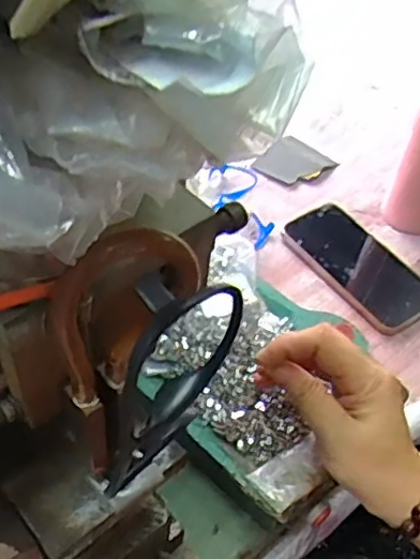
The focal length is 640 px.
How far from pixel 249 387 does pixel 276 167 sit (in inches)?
14.22

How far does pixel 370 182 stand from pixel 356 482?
0.453 m

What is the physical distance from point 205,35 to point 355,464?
30.3 centimetres

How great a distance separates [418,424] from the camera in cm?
53.5

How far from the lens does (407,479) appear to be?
377mm

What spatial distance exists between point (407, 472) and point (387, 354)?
21.7cm

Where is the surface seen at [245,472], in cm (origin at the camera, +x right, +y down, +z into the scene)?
(2.4, 12.9, 40.9)

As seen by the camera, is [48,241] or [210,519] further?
[210,519]

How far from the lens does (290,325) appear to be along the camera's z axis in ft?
1.659

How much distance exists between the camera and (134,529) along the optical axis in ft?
1.070

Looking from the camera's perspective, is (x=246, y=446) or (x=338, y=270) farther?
(x=338, y=270)

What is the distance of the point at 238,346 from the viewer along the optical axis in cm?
46.9

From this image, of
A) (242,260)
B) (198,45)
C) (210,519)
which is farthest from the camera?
(242,260)

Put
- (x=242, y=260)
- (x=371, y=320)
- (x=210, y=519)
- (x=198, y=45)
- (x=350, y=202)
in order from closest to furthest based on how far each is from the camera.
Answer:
(x=198, y=45) < (x=210, y=519) < (x=242, y=260) < (x=371, y=320) < (x=350, y=202)

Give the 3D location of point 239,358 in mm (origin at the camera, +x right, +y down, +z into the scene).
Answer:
(22, 59, 466)

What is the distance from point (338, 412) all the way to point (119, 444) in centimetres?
16.9

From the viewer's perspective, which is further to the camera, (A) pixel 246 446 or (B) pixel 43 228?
(A) pixel 246 446

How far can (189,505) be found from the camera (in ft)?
1.367

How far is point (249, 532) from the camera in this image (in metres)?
0.410

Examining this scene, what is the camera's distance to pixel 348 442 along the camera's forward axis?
0.377 meters

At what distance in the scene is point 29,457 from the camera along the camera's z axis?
0.282 m

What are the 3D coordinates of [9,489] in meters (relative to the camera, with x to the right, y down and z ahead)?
(-0.090, 0.094, 0.270)

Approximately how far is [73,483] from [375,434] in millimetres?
184
